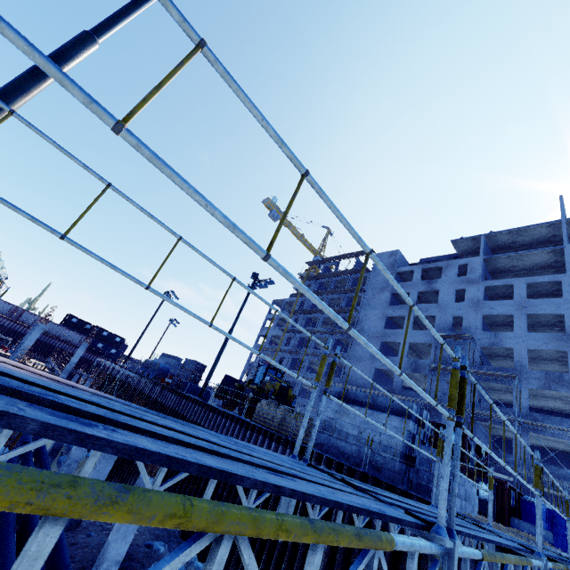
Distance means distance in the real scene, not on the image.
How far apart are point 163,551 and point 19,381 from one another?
15831mm

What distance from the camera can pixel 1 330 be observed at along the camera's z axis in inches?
1859

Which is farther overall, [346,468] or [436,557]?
[346,468]

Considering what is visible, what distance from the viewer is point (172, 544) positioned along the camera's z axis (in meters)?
13.2

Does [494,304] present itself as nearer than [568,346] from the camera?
No

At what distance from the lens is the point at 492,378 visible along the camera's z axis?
29172 millimetres

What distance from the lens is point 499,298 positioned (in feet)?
121

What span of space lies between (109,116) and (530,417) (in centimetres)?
3605

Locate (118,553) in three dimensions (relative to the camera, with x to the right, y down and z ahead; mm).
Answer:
(-5928, 9532, 10117)

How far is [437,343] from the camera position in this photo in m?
35.0

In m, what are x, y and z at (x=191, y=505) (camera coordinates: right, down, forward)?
(-0.27, 0.64, 0.83)

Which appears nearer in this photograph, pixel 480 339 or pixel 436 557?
pixel 436 557

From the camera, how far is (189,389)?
23719 mm

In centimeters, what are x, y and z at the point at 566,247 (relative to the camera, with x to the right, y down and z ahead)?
(3117, -419, 3152)

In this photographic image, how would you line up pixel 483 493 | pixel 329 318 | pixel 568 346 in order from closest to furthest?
1. pixel 483 493
2. pixel 568 346
3. pixel 329 318

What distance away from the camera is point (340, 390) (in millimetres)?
14141

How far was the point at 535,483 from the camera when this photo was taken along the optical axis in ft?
14.8

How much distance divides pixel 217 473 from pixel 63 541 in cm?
1538

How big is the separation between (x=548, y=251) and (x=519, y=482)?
81.4ft

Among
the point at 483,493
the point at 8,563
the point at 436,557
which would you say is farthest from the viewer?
the point at 483,493

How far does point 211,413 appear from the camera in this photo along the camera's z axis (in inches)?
698

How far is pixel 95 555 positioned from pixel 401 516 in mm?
16099

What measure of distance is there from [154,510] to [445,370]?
37.5 m
